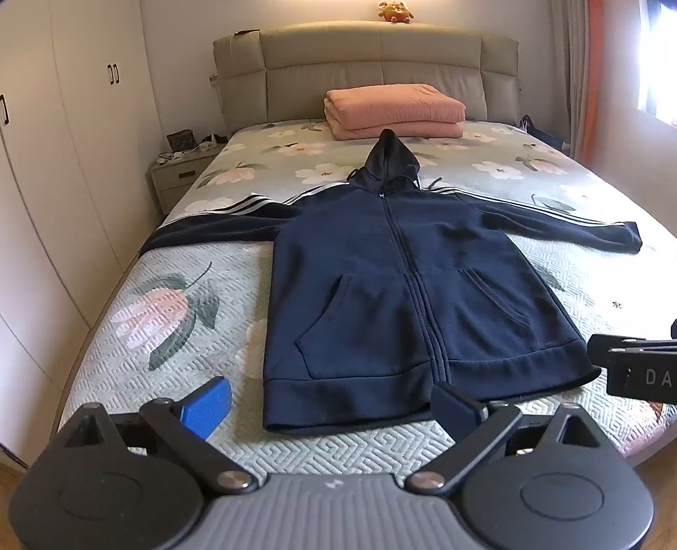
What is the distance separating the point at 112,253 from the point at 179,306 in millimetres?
1223

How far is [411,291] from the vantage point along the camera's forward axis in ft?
1.693

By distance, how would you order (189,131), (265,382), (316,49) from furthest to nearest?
(189,131) → (316,49) → (265,382)

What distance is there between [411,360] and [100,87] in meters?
1.896

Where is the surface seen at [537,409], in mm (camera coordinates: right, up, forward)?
(253, -163, 339)

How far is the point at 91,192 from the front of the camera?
1.226 m

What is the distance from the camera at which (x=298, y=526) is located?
1.76 inches

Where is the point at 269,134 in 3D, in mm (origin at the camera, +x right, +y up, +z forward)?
(-351, 736, 1589)

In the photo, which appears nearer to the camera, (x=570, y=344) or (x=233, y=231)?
(x=570, y=344)

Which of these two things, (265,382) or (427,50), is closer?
(265,382)

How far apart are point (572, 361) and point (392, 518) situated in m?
0.458

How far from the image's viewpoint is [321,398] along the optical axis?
36.9 cm

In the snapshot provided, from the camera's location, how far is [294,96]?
168.4 cm

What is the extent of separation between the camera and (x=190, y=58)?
1.654 metres

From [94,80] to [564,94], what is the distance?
9.539ft

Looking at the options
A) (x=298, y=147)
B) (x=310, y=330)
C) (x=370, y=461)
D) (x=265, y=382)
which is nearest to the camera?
(x=370, y=461)

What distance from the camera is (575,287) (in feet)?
1.728

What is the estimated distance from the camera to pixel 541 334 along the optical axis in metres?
0.426

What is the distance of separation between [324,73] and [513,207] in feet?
4.645

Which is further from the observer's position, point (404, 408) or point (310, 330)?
point (310, 330)

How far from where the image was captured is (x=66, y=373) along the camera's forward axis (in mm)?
966

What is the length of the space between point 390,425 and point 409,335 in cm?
13.3

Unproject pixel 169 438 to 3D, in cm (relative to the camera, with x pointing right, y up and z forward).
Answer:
(-4.4, -4.1, 7.0)
